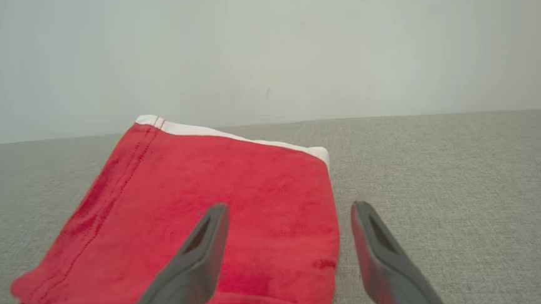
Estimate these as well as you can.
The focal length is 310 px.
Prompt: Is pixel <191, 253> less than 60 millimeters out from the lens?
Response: nope

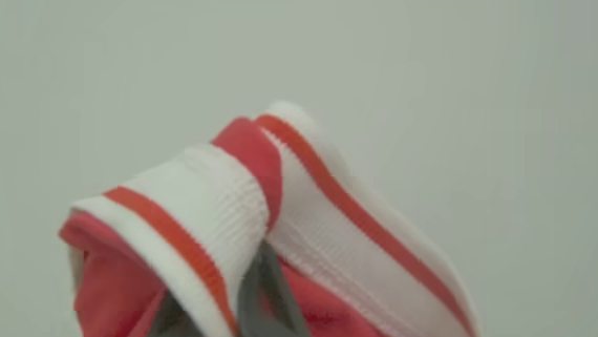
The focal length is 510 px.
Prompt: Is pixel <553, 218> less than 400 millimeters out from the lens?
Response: nope

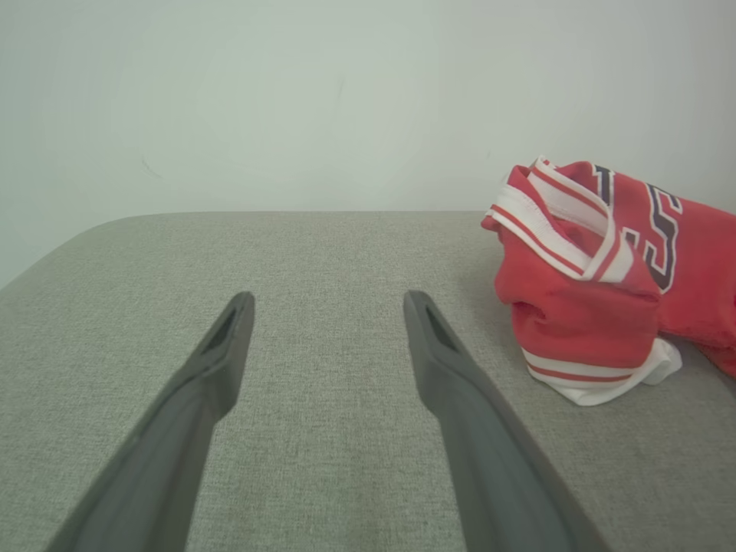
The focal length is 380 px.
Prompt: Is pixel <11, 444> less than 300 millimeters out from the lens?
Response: yep

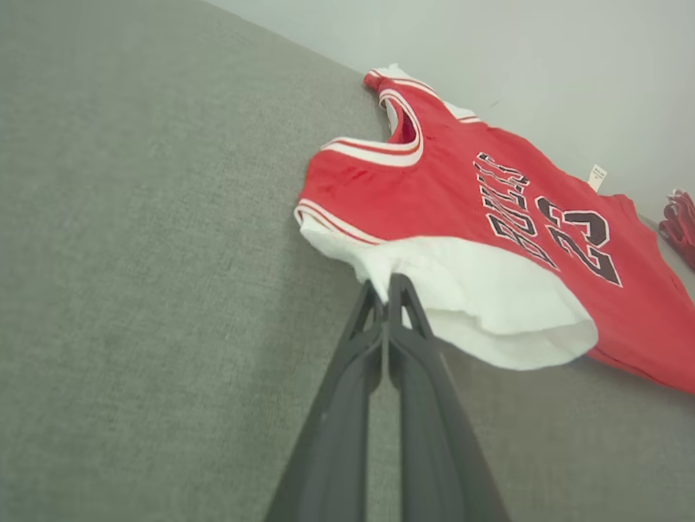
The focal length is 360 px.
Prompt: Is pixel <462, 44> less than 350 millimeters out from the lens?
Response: nope

